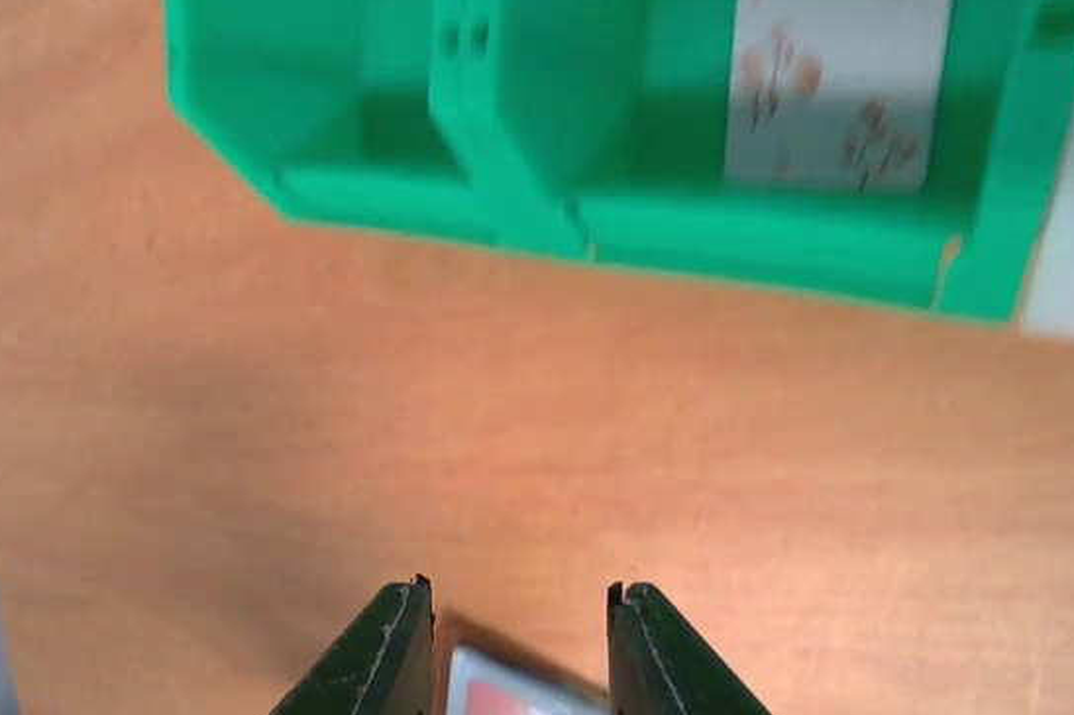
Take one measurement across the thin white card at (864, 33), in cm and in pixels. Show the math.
True size ≈ 5.3 cm
Edge pixels: (737, 22), (944, 41)
Apparent size = sqrt((944 - 737)^2 + (41 - 22)^2) = 208 px
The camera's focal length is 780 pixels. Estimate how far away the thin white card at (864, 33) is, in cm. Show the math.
Distance from the camera = focal length * true size / apparent size = 780 * 5.3 / 208 = 19.9 cm
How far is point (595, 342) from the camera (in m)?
0.266
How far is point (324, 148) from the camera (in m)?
0.291
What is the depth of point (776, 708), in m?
0.253
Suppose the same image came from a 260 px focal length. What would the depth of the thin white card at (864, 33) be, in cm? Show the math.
Distance from the camera = focal length * true size / apparent size = 260 * 5.3 / 208 = 6.6 cm
